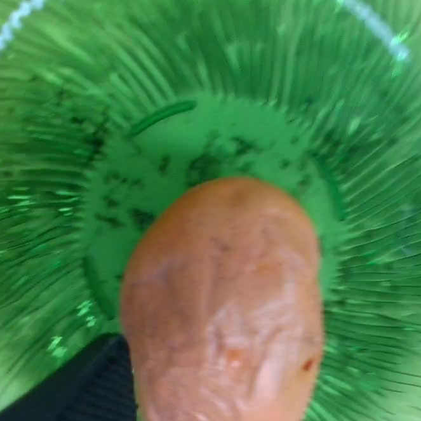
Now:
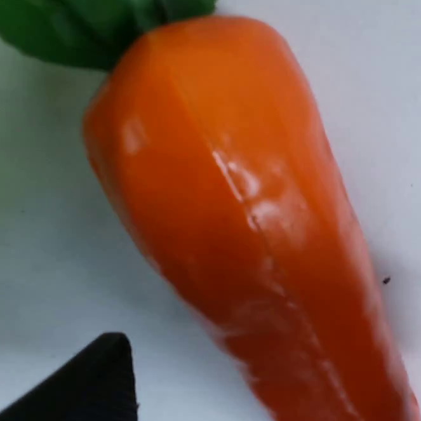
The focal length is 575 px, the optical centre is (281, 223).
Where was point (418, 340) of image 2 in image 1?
out of view
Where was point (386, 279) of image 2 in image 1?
out of view
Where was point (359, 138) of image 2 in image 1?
out of view
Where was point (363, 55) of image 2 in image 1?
out of view
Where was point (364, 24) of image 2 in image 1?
out of view
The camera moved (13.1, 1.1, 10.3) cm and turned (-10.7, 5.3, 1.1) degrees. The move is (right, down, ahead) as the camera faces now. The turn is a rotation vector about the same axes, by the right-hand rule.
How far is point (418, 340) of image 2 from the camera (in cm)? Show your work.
Match in image 1: out of view, so can't triangulate
Depth ≈ 15.4 cm
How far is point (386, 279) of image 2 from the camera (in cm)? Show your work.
Match in image 1: out of view, so can't triangulate
Depth ≈ 14.9 cm
